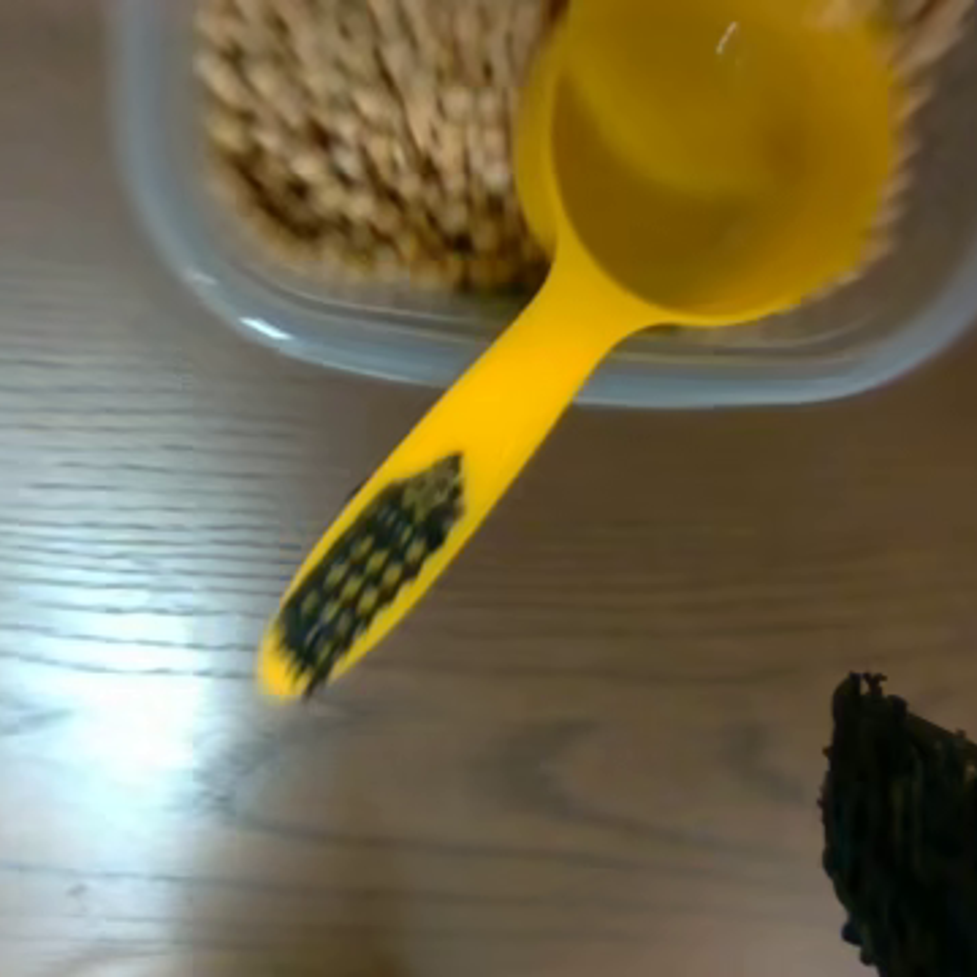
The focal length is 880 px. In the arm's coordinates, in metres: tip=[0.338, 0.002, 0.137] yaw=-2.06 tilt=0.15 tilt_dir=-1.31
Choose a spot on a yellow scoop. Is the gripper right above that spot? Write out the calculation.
Yellow scoop: at (706, 118)
Where the gripper would land: (317, 563)
Gap right in the picture ≈ 0.074 m
Gap up in the picture ≈ 0.077 m
Picture right, in the arm's axes = (cos(yaw), sin(yaw)) = (cos(-2.06), sin(-2.06)) = (-0.470, -0.883)
Picture up, in the arm's axes = (-sin(yaw), cos(yaw)) = (0.883, -0.470)
Move = gap right · picture right + gap up · picture up = 0.074 · (-0.470, -0.883) + 0.077 · (0.883, -0.470) = (0.033, -0.102) m
Goal = tip + move = (0.338, 0.002) + (0.033, -0.102) = (0.371, -0.100) m
Distance to move = √(0.033² + (-0.102)²) = 0.107 m
Lined up (within 0.02 m)? 0.107 ≥ 0.02, so no
